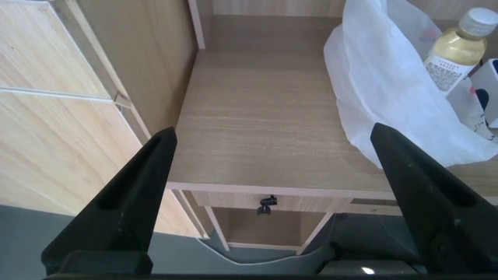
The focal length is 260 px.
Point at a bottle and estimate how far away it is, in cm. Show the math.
Location: (459, 49)
Opposite edges: (445, 31), (478, 61)
Size in pixels = sqrt((478 - 445)**2 + (61 - 31)**2) = 45 px
Physical size ~ 6.1 cm
Depth = focal length * physical size / size in pixels = 260 * 6.1 / 45 = 35.2 cm
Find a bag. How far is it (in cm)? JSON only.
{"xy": [379, 43], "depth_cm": 38.4}
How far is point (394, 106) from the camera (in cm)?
37.3
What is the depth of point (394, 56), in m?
0.369
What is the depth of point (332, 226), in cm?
106.7
